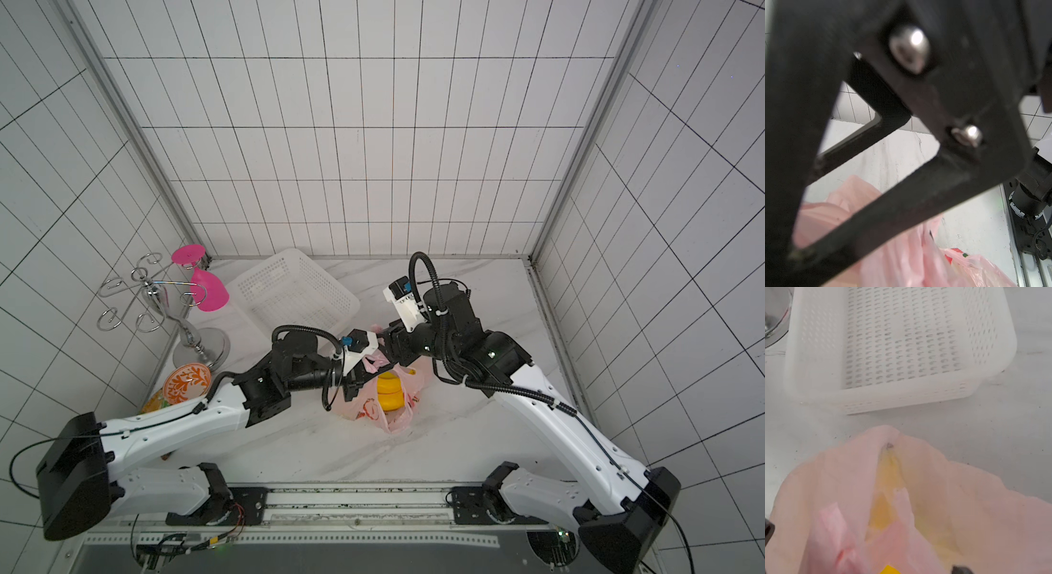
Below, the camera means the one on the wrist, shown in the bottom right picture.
So how far away from us is the white basket at pixel (900, 318) in this picture, in centimetres? -> about 52.3 cm
is the camera less than 21 cm away from the point at (780, 450)
(Y/N) -> N
How far does the camera sit from the point at (962, 346), in centimetres? -> about 48.1 cm
Find the distance between the point at (989, 436) and the camera. Give it in centimetres. -> about 42.1 cm
I want to know how far the point at (769, 443) is from the camera. Give it in centimetres. -> about 45.4 cm
What depth would a depth sensor at the camera report for the point at (1032, 372), in centimetres? -> about 45.2 cm
What's the camera depth reading for the point at (889, 295), in centimetres? -> about 54.9 cm
In this picture, how far from the camera is the point at (803, 442), in centimetres? -> about 44.8 cm
